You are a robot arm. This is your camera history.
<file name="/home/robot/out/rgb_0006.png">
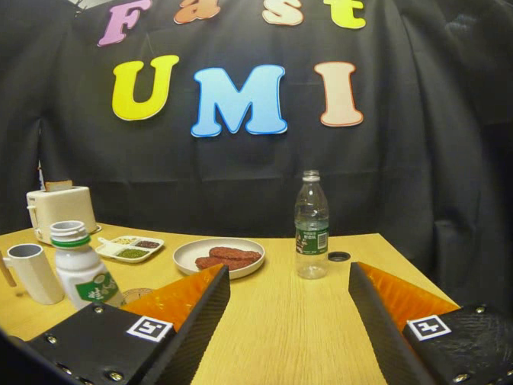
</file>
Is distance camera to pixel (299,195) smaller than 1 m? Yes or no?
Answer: Yes
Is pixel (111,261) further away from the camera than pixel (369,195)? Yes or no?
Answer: No
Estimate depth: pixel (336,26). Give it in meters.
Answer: Roughly 0.794 m
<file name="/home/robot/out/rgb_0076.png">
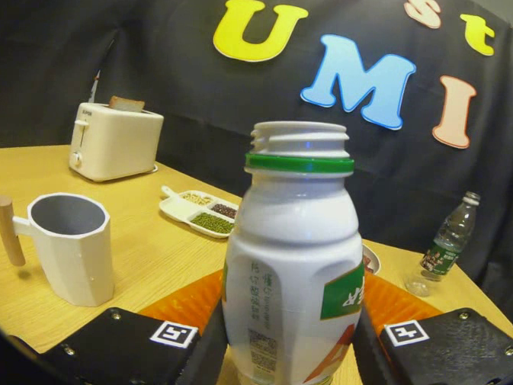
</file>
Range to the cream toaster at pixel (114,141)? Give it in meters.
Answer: Roughly 0.482 m
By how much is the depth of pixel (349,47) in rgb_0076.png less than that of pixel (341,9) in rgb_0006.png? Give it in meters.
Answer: 0.110 m
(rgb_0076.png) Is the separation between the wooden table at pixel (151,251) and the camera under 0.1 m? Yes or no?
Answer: No
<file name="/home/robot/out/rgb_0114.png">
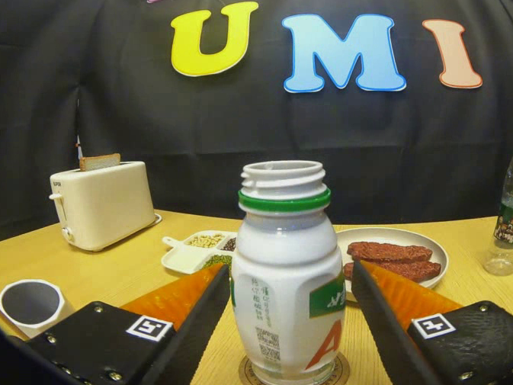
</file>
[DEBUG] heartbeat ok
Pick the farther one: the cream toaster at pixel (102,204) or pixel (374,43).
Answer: Pixel (374,43)
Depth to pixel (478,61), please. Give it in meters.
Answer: Roughly 0.442 m
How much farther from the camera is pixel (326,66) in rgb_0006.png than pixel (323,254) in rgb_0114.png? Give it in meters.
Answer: 0.714 m
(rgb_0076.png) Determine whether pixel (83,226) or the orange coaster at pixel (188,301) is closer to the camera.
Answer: The orange coaster at pixel (188,301)
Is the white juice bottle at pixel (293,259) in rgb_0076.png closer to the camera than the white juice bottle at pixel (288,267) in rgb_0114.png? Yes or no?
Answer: Yes
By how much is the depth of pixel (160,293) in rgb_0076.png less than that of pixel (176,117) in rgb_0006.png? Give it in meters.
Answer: 0.653 m
